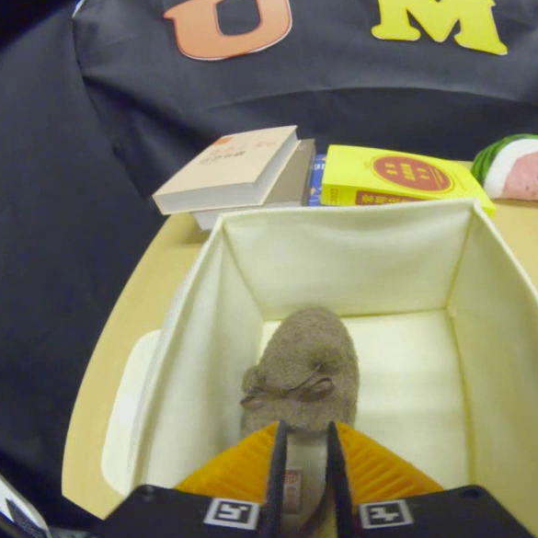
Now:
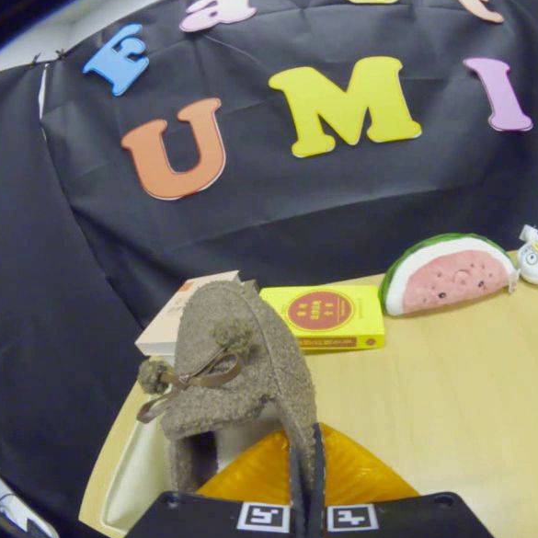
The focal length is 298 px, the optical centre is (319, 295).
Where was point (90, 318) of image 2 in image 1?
[84, 199]
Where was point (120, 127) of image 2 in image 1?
[166, 3]
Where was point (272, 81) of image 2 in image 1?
out of view
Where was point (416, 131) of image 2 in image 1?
[502, 50]
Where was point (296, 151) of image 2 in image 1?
[376, 32]
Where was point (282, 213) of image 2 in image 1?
[350, 84]
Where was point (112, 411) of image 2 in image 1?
[99, 316]
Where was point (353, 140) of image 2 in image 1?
[439, 38]
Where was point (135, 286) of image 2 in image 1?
[144, 155]
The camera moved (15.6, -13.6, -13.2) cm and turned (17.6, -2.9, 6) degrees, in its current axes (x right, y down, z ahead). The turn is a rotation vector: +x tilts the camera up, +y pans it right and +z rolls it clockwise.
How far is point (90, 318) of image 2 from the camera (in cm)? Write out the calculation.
Match in image 1: (84, 199)
Lens distortion: too large to triangulate
Depth ≈ 80.3 cm
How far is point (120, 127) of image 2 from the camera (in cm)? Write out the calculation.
Match in image 1: (166, 3)
Lens distortion: too large to triangulate
Depth ≈ 63.3 cm
